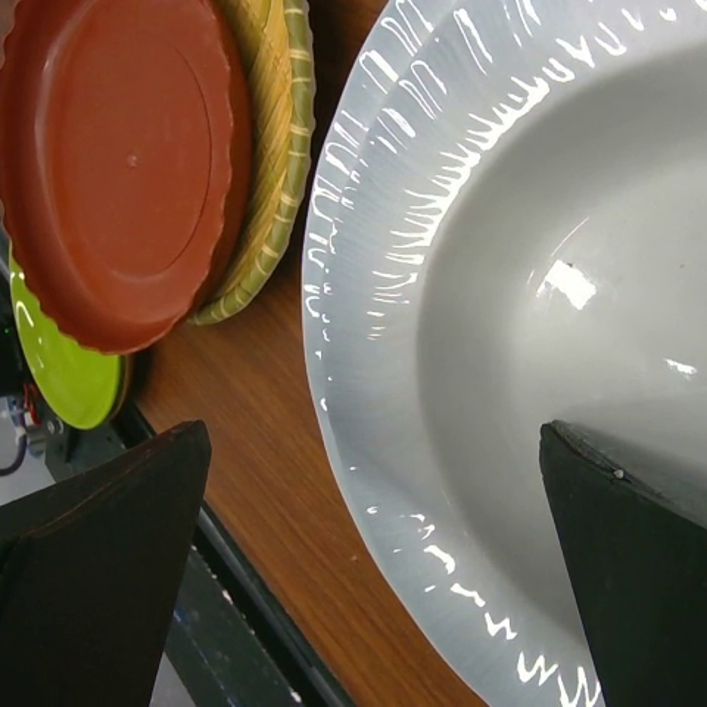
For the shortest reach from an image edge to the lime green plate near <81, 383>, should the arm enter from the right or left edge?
left

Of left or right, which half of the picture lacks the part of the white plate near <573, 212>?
left

